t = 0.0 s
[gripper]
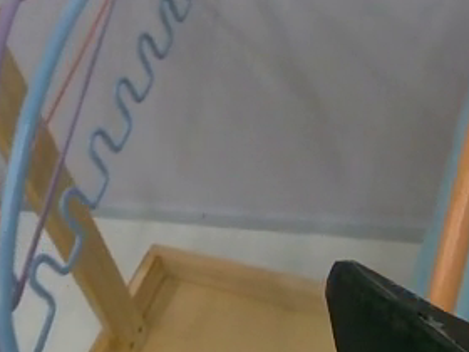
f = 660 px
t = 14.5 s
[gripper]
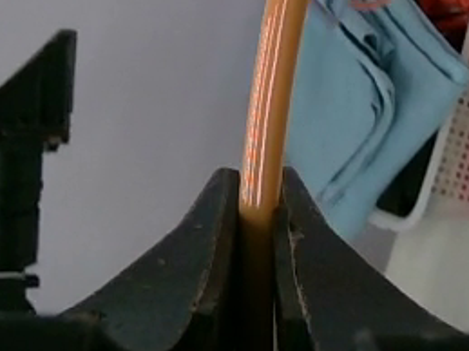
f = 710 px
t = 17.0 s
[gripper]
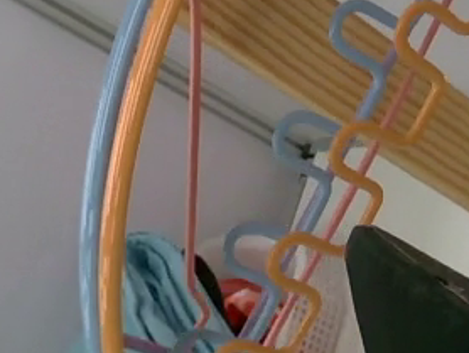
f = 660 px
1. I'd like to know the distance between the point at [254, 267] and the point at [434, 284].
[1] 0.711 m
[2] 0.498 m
[1]
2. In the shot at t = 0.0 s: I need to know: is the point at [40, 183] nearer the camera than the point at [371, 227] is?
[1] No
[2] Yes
[2]
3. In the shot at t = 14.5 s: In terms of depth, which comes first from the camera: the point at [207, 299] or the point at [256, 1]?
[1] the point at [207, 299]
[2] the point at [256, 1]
[1]
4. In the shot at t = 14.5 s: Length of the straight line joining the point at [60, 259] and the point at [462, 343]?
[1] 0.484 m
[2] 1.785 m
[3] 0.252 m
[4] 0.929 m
[4]
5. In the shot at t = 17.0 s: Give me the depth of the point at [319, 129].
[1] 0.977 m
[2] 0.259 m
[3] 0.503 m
[1]
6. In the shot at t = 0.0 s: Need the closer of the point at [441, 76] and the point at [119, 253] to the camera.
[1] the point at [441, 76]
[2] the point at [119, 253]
[1]
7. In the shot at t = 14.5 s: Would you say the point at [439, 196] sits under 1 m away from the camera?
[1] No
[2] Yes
[2]
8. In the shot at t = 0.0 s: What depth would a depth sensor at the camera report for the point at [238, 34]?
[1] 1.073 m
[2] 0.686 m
[2]
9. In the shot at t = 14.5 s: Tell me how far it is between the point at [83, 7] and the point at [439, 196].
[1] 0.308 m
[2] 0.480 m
[2]
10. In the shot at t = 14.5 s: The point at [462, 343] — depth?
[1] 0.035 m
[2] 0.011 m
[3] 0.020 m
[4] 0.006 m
[1]
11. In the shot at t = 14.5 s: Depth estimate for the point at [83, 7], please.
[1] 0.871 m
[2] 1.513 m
[1]
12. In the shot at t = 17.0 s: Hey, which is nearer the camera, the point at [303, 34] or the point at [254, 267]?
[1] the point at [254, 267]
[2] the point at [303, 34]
[2]
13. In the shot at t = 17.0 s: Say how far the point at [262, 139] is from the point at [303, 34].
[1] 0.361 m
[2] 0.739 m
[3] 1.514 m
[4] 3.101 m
[2]
